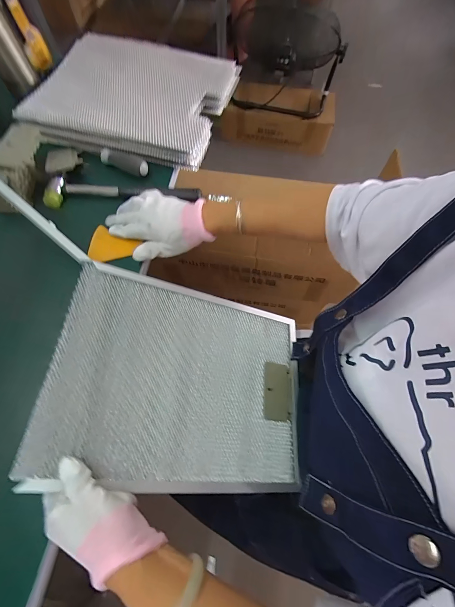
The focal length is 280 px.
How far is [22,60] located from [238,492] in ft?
2.690

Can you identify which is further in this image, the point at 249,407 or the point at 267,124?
the point at 267,124

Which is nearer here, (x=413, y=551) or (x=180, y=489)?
(x=413, y=551)

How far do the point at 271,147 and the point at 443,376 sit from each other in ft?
5.448

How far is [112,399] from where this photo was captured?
0.342 m

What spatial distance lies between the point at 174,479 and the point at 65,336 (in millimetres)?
215

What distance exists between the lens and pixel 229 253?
64.1cm

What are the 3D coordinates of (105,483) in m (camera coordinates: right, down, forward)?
(-0.129, 0.191, 0.298)

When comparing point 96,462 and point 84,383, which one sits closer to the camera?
point 96,462

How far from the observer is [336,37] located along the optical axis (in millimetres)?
1184

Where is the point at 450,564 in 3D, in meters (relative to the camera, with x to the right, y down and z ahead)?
(0.123, 0.144, 0.154)

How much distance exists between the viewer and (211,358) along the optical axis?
41.2cm

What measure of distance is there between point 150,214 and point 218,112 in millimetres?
308

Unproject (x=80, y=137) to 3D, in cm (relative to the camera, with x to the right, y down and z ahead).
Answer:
(-25.5, -29.0, 48.8)

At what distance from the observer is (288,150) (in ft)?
5.203

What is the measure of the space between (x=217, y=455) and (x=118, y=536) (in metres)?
0.145

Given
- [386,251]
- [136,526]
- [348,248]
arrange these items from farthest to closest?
[348,248]
[386,251]
[136,526]

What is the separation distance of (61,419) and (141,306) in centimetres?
16.2

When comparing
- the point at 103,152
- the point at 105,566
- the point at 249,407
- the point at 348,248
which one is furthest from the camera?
the point at 103,152

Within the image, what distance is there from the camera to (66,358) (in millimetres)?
337

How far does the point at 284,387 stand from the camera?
1.449 feet

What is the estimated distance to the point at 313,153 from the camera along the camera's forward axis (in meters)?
1.602

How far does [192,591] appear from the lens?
23.7 cm
